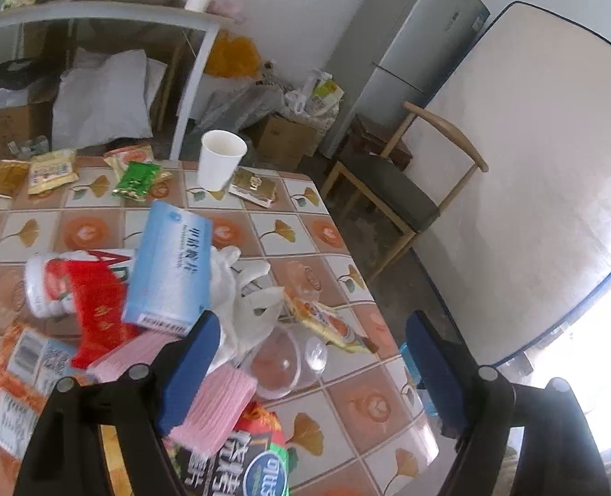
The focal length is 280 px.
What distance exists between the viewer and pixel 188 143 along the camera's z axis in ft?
3.756

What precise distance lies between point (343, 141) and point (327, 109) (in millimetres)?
223

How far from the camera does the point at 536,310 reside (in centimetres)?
92.4

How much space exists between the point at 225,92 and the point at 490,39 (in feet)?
5.265

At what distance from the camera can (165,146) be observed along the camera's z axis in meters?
1.213

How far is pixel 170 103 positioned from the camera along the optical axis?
127.6 centimetres

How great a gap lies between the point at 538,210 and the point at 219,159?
4.267 ft

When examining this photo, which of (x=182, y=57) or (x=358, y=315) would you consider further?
(x=182, y=57)

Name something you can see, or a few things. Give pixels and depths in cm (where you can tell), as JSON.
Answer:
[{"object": "clear lid", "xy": [284, 362]}, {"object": "grey fridge", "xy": [406, 50], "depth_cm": 128.6}, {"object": "leaning board", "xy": [553, 188]}, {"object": "tiled table", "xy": [346, 399], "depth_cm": 28.9}, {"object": "white paper cup", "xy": [220, 160], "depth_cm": 38.4}, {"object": "light blue box", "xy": [170, 266], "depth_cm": 21.8}]

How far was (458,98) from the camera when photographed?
1305 millimetres

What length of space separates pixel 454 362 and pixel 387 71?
1.752 metres

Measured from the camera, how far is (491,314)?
111.5 centimetres

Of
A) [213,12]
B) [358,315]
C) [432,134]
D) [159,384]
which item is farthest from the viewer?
[432,134]

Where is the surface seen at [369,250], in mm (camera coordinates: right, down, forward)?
(310, 13, 1356)

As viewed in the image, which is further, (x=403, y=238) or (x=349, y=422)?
(x=403, y=238)

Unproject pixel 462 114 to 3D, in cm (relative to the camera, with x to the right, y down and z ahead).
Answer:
(88.5, -75.2, 129.4)

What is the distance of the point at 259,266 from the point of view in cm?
32.5

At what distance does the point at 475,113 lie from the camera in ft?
3.993
